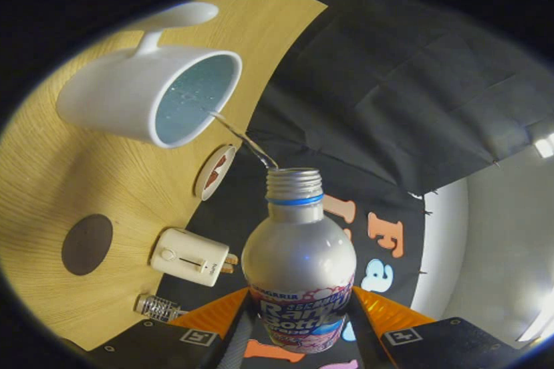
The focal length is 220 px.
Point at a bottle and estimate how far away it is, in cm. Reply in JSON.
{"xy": [297, 251], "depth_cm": 10.3}
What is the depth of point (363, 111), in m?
0.774
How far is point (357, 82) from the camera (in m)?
0.648
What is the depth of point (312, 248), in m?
0.104
